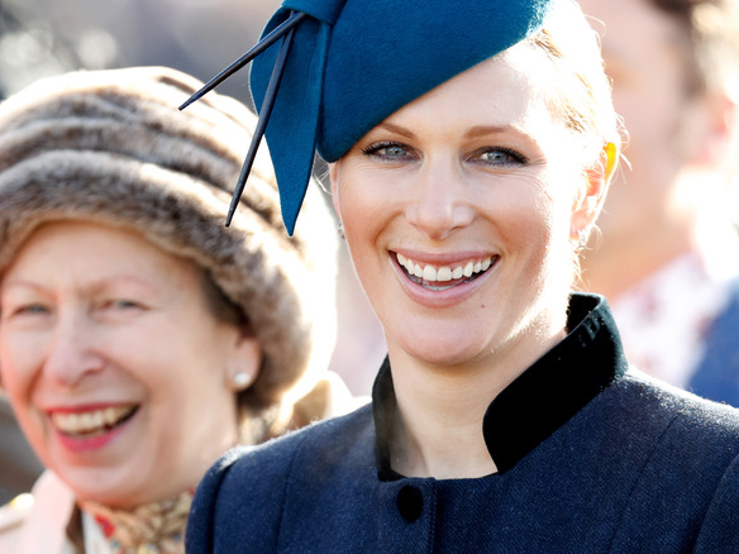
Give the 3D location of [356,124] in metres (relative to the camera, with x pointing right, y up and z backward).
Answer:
(-0.02, 0.28, -4.51)

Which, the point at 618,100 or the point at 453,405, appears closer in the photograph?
the point at 453,405

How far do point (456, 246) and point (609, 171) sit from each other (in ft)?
2.07

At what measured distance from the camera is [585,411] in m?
4.53

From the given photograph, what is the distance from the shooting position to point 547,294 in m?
4.59

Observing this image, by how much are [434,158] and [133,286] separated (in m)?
2.08

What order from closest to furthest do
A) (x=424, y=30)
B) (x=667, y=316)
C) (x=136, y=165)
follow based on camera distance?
(x=424, y=30) < (x=136, y=165) < (x=667, y=316)

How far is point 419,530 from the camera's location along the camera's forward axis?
4.53 meters

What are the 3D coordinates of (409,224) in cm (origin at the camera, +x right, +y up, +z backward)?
(7, 9, -446)

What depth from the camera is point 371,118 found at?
4457 mm

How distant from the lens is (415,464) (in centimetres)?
485

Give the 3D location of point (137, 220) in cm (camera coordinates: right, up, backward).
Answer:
(-58, 14, -624)

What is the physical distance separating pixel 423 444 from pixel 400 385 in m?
0.13

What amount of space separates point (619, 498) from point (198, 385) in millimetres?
2379

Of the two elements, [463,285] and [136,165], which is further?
[136,165]

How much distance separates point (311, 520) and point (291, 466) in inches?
10.5

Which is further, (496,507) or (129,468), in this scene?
(129,468)

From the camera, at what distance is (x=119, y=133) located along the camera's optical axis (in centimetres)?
638

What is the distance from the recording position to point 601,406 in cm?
452

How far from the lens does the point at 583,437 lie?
4467 mm

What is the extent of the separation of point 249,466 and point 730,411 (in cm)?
139

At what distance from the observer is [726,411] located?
4343mm

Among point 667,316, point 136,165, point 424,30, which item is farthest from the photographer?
point 667,316
